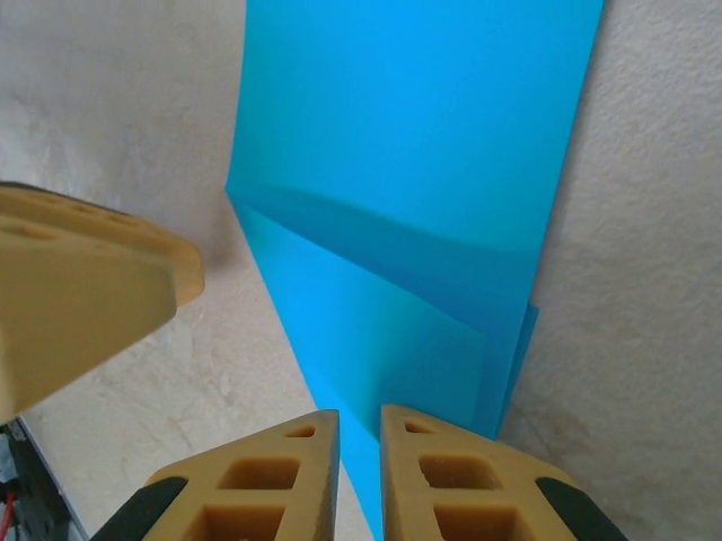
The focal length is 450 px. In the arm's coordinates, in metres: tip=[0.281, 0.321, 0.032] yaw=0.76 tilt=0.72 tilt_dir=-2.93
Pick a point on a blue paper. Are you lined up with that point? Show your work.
Blue paper: pixel (404, 126)
Where the gripper would land if lowered vertically: (404, 401)
Offset right in the image ≈ 0.000 m
Offset up in the image ≈ 0.065 m
Image right, in the arm's axes = (cos(yaw), sin(yaw)) = (cos(0.76), sin(0.76)) = (0.725, 0.689)
Image up, in the arm's axes = (-sin(yaw), cos(yaw)) = (-0.689, 0.725)
Move = offset right · image right + offset up · image up = 0.000 · (0.725, 0.689) + 0.065 · (-0.689, 0.725) = (-0.045, 0.047) m
Target = tip + move = (0.281, 0.321) + (-0.045, 0.047) = (0.236, 0.368) m
Distance to move = √((-0.045)² + 0.047²) = 0.065 m
Lined up (within 0.02 m)? 0.065 ≥ 0.02, so no
